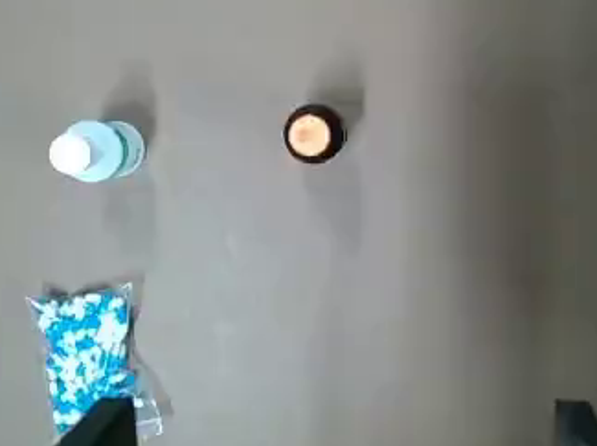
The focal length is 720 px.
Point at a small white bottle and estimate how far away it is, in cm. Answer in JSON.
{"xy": [92, 151], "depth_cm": 51.0}
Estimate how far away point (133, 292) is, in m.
0.609
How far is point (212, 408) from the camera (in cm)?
61.8
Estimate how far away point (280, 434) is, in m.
0.622
